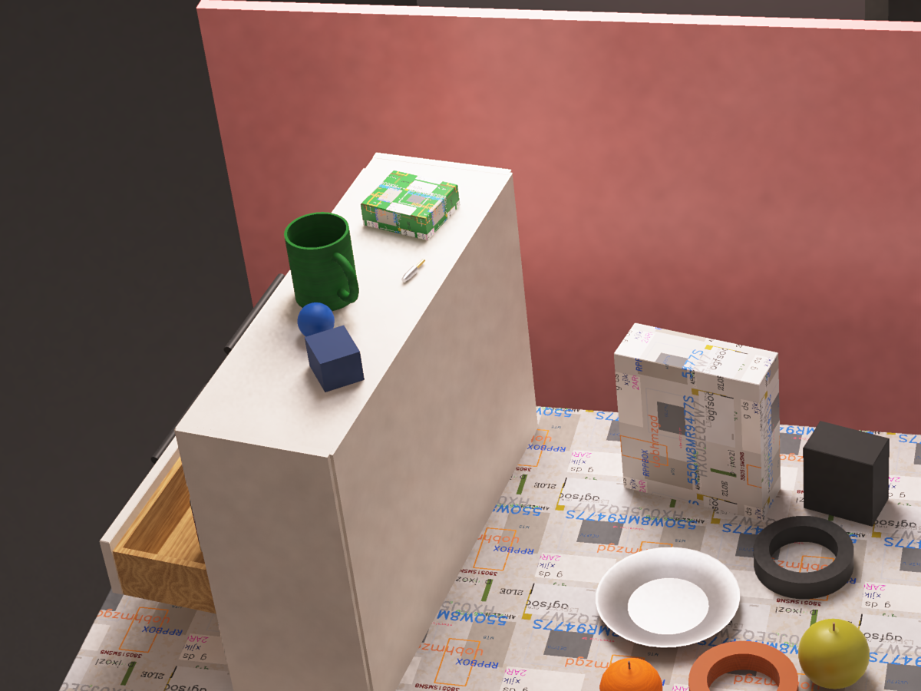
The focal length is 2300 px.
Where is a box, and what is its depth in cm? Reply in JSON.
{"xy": [410, 205], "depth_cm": 249.5}
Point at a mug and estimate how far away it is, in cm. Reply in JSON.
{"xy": [321, 260], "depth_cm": 236.4}
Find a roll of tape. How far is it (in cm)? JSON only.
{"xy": [803, 580], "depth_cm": 250.9}
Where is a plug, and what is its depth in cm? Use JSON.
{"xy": [412, 271], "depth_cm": 243.4}
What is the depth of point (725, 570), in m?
2.541
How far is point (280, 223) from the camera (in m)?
2.990
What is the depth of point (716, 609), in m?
2.508
